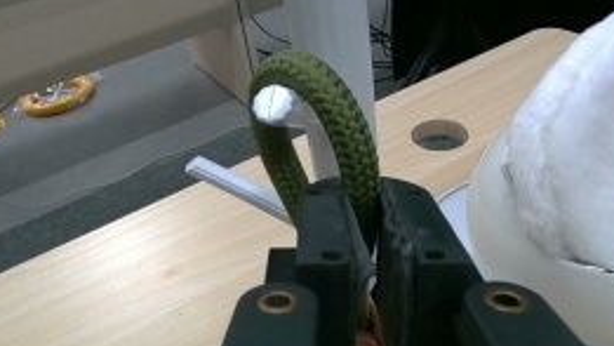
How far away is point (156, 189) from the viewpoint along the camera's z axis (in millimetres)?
1530

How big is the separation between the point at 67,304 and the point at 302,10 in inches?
12.09

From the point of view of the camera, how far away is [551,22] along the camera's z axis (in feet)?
3.790

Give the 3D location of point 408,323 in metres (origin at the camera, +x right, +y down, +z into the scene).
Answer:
(0.016, 0.024, 0.081)

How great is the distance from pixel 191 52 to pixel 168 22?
2.090ft

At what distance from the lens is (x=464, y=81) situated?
1.704 feet

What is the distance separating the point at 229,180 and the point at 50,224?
1480 millimetres

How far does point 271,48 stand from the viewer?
2.153 m

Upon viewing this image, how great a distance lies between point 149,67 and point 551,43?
1950 mm

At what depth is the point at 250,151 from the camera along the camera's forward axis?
1626 mm

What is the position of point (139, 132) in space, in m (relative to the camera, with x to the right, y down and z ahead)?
(-0.583, -0.140, 1.803)

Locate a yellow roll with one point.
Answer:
[57, 95]

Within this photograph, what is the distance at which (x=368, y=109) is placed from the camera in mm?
124

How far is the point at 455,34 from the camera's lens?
1383mm

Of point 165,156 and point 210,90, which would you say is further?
point 210,90

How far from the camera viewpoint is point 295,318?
6.8 cm

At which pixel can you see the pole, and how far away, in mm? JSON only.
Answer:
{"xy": [321, 8], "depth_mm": 118}

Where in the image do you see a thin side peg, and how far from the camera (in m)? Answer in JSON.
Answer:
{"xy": [234, 187], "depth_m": 0.169}

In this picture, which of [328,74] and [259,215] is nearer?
[328,74]

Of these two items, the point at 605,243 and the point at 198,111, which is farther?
the point at 198,111
